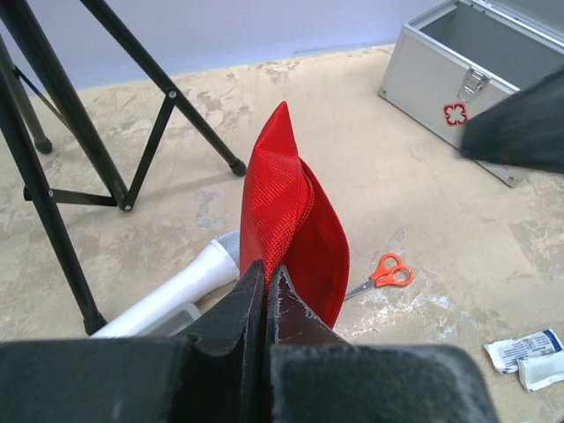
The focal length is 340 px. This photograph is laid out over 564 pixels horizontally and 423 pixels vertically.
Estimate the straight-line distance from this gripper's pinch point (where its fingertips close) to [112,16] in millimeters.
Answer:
223

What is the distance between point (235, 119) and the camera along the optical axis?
50.5 centimetres

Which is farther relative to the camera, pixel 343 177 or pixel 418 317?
pixel 343 177

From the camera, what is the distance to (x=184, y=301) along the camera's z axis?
32.7cm

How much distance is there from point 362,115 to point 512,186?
0.777 ft

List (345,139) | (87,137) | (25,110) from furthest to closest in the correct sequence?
(345,139)
(25,110)
(87,137)

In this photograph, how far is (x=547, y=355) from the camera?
350 millimetres

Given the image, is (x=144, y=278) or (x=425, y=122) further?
(x=425, y=122)

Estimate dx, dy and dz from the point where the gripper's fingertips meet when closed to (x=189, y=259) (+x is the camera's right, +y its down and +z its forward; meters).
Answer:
(-0.102, 0.026, 0.234)

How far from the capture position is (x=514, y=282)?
404mm

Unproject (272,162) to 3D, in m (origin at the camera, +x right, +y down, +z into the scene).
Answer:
(-0.007, -0.025, 0.169)

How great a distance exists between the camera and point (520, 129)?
0.352 feet

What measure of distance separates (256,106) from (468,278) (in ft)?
1.23

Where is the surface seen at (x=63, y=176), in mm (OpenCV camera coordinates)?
(-281, -47, 425)

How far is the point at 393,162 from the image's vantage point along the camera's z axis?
48.7cm

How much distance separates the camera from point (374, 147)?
0.50 metres

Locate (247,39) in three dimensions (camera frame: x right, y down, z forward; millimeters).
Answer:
(-68, -296, 576)

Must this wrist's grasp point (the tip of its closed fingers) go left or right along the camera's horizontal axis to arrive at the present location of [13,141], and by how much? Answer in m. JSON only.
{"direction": "left", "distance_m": 0.166}

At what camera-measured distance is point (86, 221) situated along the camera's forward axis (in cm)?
39.5

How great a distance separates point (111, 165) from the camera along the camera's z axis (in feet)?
1.13

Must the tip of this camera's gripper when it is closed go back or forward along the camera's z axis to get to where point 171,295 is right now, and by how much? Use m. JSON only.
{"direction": "forward", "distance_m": 0.176}

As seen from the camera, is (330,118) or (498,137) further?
(330,118)

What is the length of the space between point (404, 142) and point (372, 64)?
18.7 cm

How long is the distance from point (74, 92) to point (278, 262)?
0.24 metres

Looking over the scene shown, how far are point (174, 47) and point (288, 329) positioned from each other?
578 millimetres

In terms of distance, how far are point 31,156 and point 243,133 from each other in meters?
0.30

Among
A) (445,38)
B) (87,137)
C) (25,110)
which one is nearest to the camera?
(87,137)
